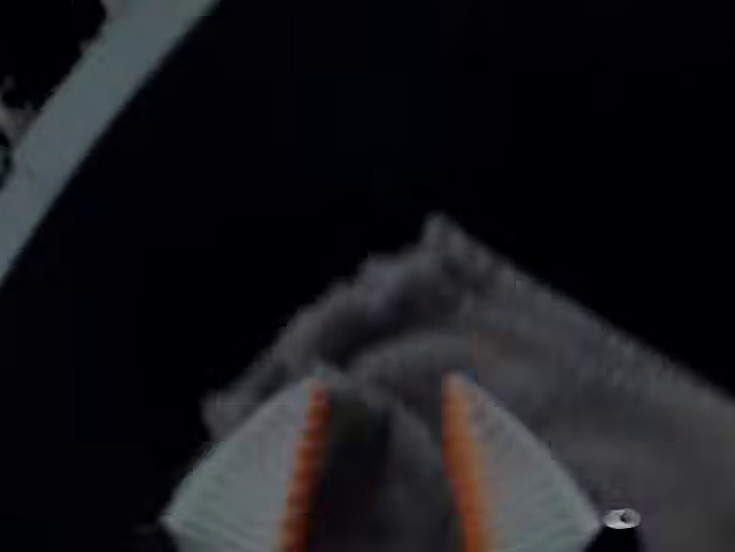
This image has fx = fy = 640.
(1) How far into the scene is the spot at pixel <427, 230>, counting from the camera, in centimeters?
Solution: 28.0 cm.
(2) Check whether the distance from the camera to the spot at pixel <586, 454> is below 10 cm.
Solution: Nope.
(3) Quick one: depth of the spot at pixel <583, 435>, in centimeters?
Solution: 20.7 cm.
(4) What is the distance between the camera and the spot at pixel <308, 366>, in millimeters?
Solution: 228 mm.
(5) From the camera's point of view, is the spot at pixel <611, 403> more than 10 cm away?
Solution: Yep.
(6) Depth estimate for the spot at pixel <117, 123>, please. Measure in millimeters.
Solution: 490 mm.
